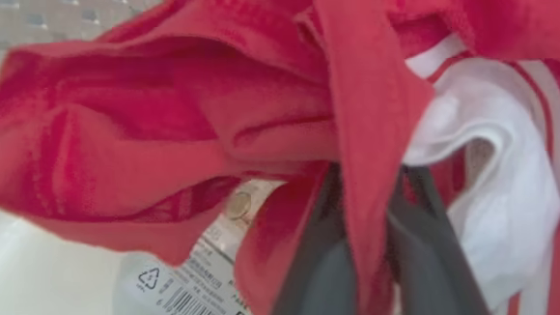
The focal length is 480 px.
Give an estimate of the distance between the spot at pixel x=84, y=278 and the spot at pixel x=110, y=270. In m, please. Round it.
roughly 0.01 metres
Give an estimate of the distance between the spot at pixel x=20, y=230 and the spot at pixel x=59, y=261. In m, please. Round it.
roughly 0.02 metres
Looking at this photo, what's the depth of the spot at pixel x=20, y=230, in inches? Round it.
Approximately 9 inches.
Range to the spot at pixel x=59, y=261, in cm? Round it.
The camera is 23 centimetres from the spot at pixel x=59, y=261.
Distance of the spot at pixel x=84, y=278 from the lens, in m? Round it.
That's 0.23 metres.
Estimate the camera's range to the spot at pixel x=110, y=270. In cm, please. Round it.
The camera is 23 centimetres from the spot at pixel x=110, y=270.
